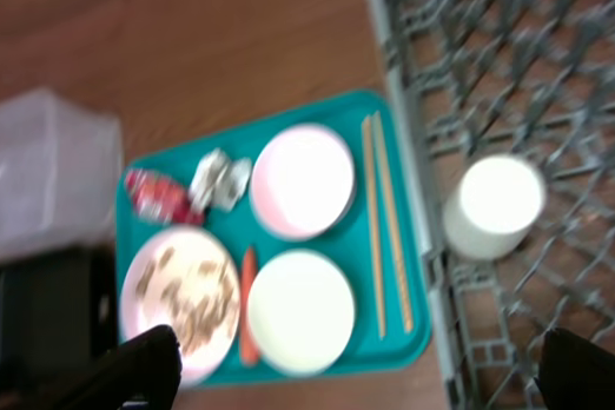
Q1. What two moves in the plane at right angles to the fingers would put the TCP in line with the teal tray at 370,355? Roughly is fine. Tell me briefly.
A1. Approximately 0.01 m to the right and 0.24 m down.

Q2. Can you tell me the distance from the gripper's fingers to the bowl at 299,303? Roughly is fine. Tell me briefly.
A2. Something like 0.31 m.

Q3. Is the teal tray at 370,355 beyond where the jaws end up after a 0.4 m advance along their pointing direction?
A3. no

